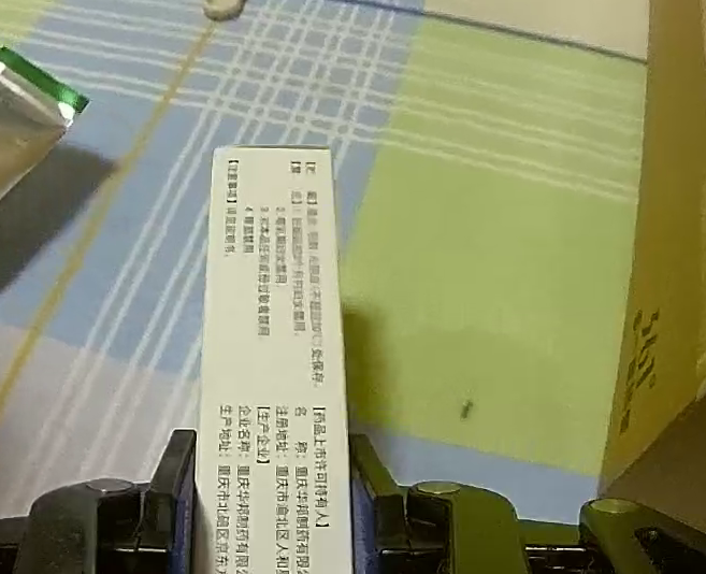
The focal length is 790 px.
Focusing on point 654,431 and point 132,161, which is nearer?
point 654,431

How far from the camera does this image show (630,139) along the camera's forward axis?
0.886 ft

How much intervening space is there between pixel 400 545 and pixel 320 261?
56 millimetres

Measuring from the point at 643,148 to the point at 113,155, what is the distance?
0.591ft

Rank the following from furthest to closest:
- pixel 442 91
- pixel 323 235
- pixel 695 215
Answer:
pixel 442 91
pixel 695 215
pixel 323 235

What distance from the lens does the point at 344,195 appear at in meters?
0.25

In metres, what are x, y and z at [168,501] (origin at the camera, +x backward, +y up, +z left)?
(-0.102, -0.028, 0.024)

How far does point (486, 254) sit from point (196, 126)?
0.338 ft

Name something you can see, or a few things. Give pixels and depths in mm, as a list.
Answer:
- long white printed carton [277,334]: 131 mm

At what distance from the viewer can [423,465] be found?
19.9 cm

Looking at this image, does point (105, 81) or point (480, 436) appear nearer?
point (480, 436)

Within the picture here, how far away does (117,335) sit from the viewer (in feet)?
0.69

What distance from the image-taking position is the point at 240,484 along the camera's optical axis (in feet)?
0.38

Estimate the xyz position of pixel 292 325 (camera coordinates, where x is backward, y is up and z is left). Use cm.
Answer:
(-13.2, -0.6, 1.0)

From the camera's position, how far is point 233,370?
0.416 ft

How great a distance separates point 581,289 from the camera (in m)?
0.23

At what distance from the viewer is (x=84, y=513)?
0.09 m

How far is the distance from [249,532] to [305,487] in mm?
11
